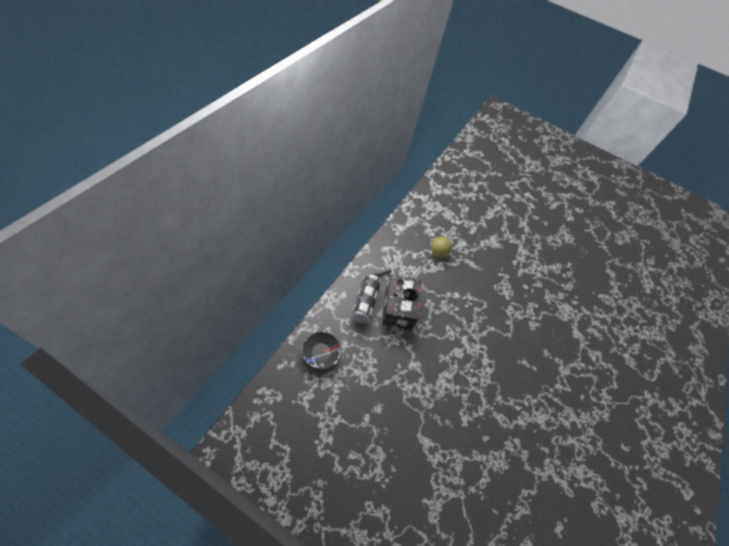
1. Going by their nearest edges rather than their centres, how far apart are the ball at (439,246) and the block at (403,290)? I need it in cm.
14.2 cm
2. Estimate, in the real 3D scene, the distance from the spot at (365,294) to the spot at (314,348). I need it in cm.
19.9 cm
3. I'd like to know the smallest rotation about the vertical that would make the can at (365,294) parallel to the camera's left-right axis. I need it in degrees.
75°
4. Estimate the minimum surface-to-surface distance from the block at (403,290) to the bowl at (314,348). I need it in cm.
13.6 cm
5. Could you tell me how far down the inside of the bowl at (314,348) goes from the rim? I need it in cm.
2.1 cm
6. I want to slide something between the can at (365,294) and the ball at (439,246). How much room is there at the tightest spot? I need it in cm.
21.0 cm
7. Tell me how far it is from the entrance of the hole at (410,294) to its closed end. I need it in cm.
4.3 cm
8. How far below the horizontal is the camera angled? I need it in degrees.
56°
